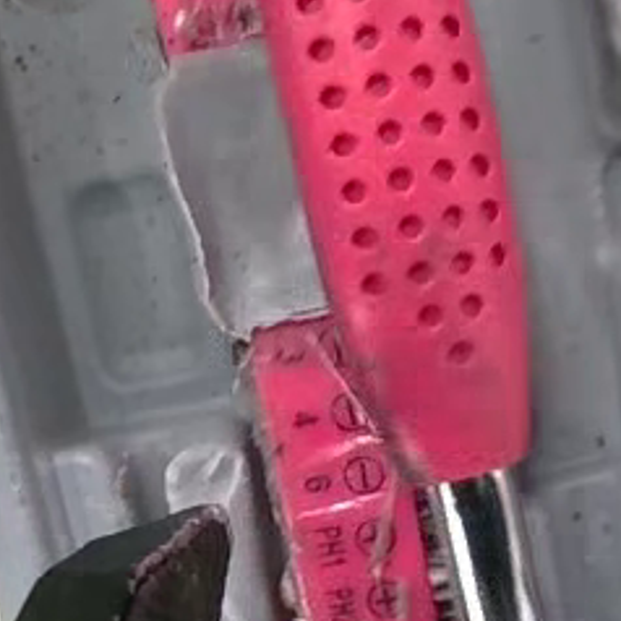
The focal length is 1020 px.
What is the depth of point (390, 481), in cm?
12.6
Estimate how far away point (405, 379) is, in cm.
11.1
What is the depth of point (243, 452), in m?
0.128
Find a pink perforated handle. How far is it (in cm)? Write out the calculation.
Position in the image: (379, 66)
Edge pixels: (294, 164), (493, 119)
Size in the image = √((493 - 294)² + (164 - 119)²) = 204 px
True size ≈ 2.2 cm
Depth = focal length × true size / size in the image = 1020 × 2.2 / 204 = 11.0 cm
